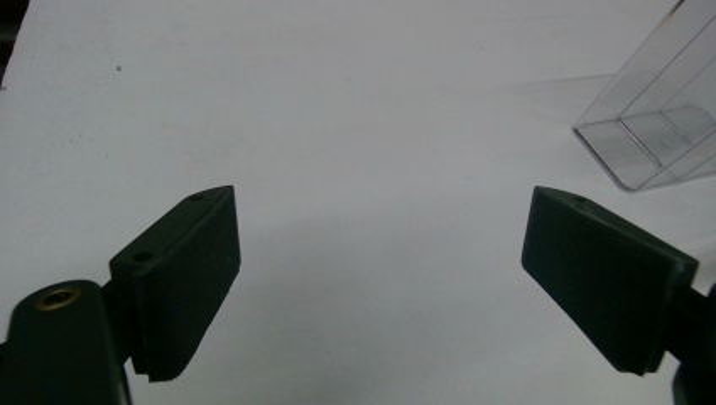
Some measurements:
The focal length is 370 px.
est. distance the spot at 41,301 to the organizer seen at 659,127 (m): 0.27
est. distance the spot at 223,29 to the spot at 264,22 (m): 0.03
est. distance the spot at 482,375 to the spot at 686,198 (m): 0.19
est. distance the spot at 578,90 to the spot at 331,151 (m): 0.20
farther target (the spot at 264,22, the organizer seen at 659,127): spot at 264,22
